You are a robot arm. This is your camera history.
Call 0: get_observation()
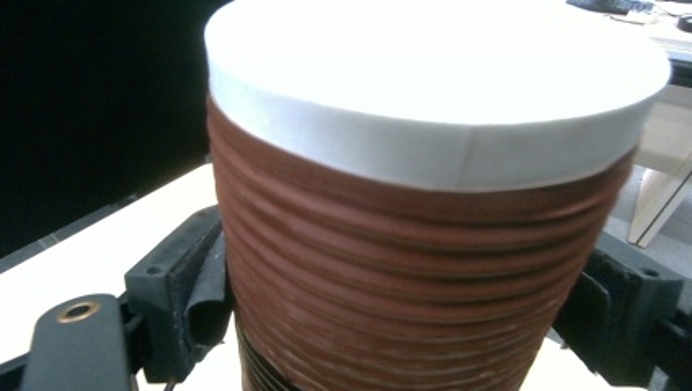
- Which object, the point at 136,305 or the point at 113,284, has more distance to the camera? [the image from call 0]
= point at 113,284
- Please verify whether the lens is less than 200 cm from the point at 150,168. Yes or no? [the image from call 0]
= yes
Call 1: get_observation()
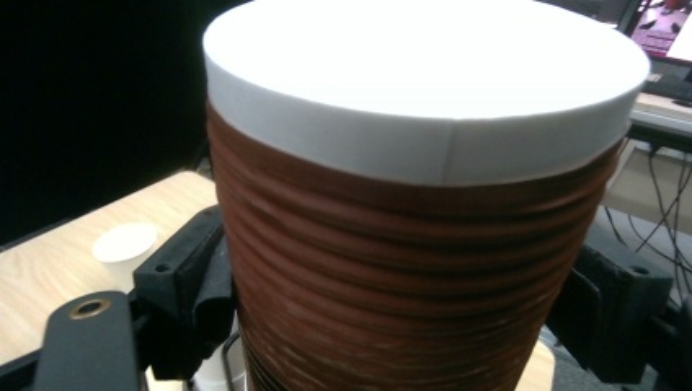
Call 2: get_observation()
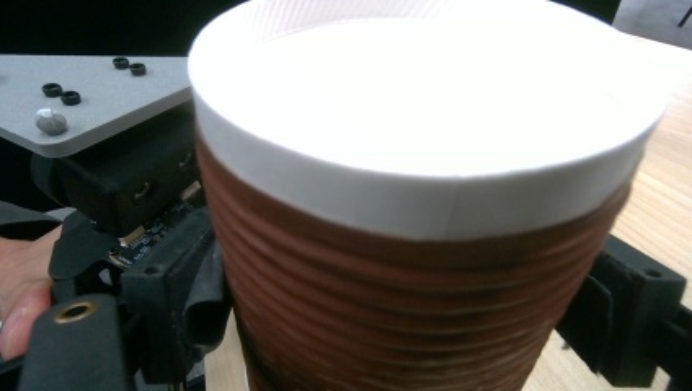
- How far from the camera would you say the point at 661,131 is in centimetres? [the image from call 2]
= 32.6
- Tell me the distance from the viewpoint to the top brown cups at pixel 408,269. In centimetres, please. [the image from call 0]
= 4.6
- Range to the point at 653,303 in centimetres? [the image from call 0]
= 6.4
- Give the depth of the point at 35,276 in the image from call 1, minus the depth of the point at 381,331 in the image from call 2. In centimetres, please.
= 48.6
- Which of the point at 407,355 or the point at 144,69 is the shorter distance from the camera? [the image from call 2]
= point at 407,355
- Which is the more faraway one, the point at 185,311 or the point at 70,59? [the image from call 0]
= point at 70,59
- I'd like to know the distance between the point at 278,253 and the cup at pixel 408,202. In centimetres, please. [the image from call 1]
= 2.1
